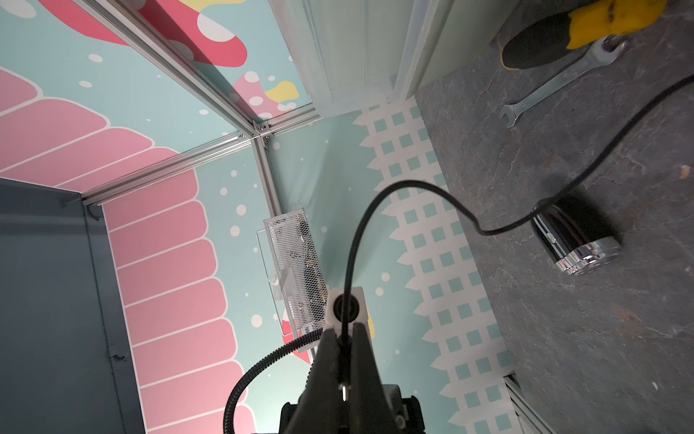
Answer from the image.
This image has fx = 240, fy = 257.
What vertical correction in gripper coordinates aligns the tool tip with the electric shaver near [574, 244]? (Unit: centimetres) 3.5 down
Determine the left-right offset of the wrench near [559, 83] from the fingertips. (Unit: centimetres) 19.1 to the right
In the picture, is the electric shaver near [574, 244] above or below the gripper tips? above
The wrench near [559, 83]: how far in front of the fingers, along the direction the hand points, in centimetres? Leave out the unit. 17.7
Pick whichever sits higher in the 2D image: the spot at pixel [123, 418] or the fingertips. the fingertips
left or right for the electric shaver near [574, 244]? right
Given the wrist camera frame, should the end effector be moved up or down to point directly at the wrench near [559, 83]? up
